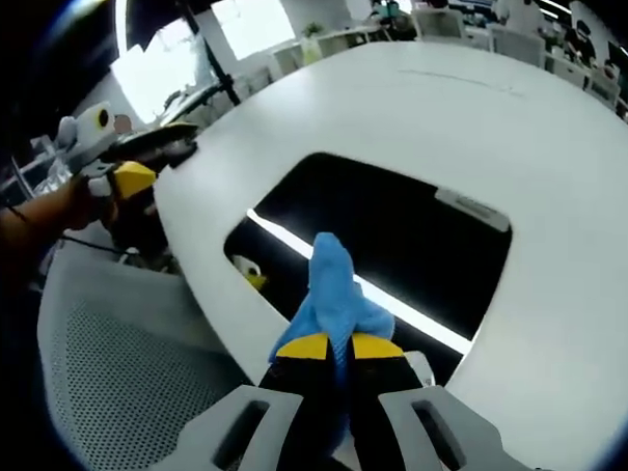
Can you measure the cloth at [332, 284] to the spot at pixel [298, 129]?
11.4 inches
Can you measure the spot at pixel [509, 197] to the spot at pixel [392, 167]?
4.8 inches
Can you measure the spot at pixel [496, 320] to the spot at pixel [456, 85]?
16.6 inches
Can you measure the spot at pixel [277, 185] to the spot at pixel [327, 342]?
7.4 inches
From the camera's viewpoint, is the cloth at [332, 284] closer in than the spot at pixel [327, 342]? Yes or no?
No
